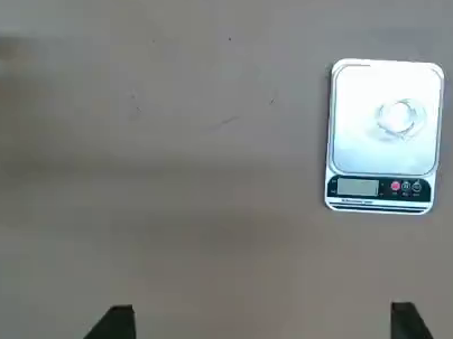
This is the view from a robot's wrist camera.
**Gust hitting the white electronic scale at (361, 137) on its outward-facing side: would it move left or right in the photo?**
Left

**After a vertical flip of this frame, where would the measuring cup appear: left or right?**
Right

**Suppose the right side of the image were blacked out. Would the measuring cup be hidden?**
Yes

